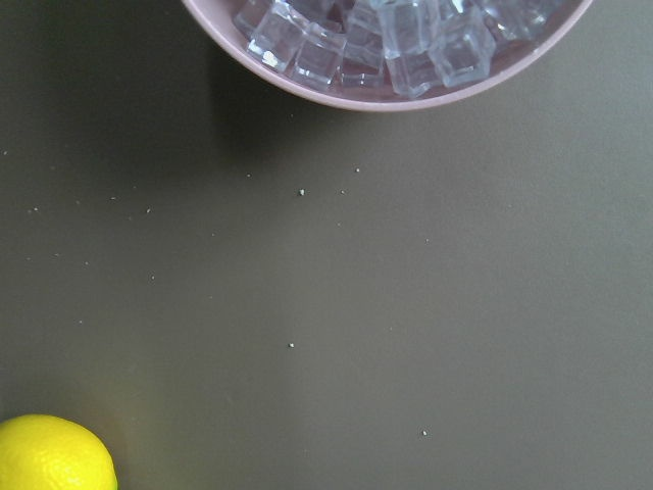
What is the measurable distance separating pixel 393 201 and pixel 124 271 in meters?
0.180

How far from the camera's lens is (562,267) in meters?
0.301

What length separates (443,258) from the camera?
11.90 inches

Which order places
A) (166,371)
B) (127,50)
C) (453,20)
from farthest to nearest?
1. (166,371)
2. (127,50)
3. (453,20)

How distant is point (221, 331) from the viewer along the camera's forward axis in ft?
1.025

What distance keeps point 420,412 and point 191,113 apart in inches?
9.66

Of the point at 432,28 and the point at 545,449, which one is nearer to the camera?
the point at 432,28

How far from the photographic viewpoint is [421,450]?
320 mm

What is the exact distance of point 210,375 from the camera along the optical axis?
0.317 metres

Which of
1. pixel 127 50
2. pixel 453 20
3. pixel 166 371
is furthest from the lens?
pixel 166 371

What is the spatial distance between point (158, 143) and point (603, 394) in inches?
13.07

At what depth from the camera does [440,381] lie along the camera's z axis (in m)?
0.313

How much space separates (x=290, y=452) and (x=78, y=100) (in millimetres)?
269

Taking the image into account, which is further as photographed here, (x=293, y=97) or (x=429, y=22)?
(x=293, y=97)

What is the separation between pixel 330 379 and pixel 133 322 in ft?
0.447

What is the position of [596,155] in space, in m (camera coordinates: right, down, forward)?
(0.166, -0.054, 0.291)

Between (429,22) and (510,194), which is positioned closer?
(429,22)

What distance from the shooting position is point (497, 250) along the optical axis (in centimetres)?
30.1

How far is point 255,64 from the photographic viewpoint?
0.197 meters

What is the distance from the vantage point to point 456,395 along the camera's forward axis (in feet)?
1.030

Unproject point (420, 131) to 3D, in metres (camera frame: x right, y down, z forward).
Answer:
(0.058, -0.070, 0.293)

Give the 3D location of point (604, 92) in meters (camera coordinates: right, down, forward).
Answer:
(0.169, -0.092, 0.287)

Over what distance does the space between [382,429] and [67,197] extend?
25.7 cm
